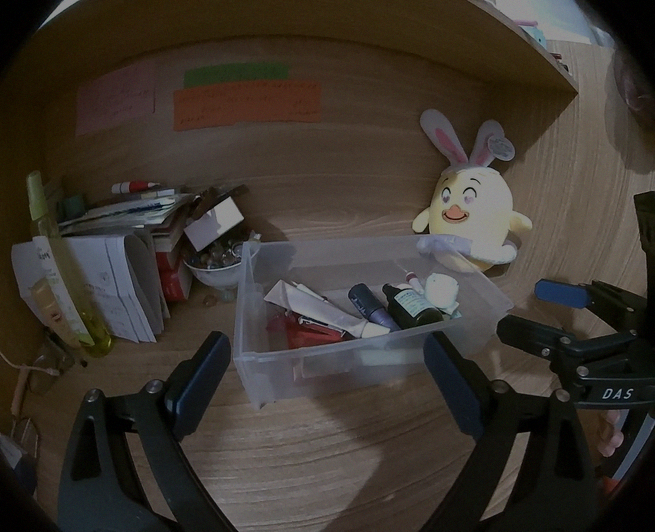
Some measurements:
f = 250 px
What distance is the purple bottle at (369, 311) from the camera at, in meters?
Approx. 0.270m.
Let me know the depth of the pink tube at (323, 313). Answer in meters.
Approx. 0.255m.
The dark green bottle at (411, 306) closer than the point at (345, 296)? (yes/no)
Yes.
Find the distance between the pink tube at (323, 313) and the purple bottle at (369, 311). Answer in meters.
Approx. 0.052m.
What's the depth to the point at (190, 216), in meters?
Approx. 0.290m.
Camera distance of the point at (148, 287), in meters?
Approx. 0.221m.
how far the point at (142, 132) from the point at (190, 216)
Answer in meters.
Approx. 0.153m.
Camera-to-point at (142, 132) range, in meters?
Approx. 0.243m.
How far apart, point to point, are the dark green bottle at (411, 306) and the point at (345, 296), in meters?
Approx. 0.103m.
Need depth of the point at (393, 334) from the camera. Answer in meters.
Approx. 0.174m.
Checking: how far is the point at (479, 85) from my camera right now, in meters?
Approx. 0.326m.
